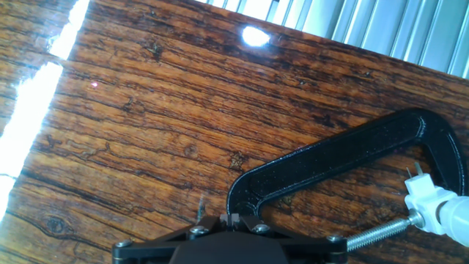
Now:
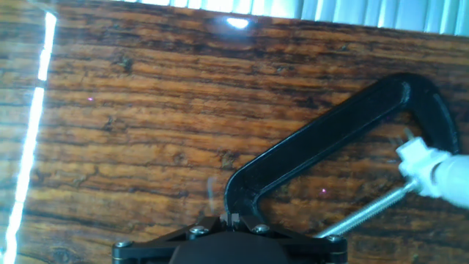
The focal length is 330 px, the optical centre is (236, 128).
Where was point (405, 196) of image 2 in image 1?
[406, 229]
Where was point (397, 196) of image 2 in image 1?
[398, 227]
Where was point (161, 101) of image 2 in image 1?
[182, 92]
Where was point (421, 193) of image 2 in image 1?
[424, 228]
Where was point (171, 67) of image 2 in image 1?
[198, 62]
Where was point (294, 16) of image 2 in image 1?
[325, 36]
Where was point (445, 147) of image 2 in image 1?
[453, 187]
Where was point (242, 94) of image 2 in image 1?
[262, 100]
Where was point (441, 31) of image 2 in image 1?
[463, 76]
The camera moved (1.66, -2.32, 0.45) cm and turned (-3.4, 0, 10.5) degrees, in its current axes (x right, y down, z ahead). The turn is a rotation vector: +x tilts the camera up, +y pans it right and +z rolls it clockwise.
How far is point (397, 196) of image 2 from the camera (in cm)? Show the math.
Same point in image 1: (398, 227)
Lens distortion: small
Without the rotation = (398, 227) rotated by (3.4, 0, -10.5) degrees = (409, 176)
Shift in y = 176 - 196 = -20 px
Pixels from centre = 176 - 128 = 48 px
Depth = (focal length * move down - pixels from centre * move ahead) / shift = (330 * (-2.32) - 48 * 0.45) / (-20) = (-765.6 - 21.6) / (-20) = -787.2 / (-20) = 39.4 cm
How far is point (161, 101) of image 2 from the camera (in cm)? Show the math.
Same point in image 1: (182, 92)
Lens distortion: small
Without the rotation = (182, 92) rotated by (3.4, 0, -10.5) degrees = (174, 83)
Shift in y = 83 - 101 = -18 px
Pixels from centre = 83 - 128 = -45 px
Depth = (focal length * move down - pixels from centre * move ahead) / shift = (330 * (-2.32) - (-45) * 0.45) / (-18) = (-765.6 - (-20.25)) / (-18) = -745.35 / (-18) = 41.4 cm
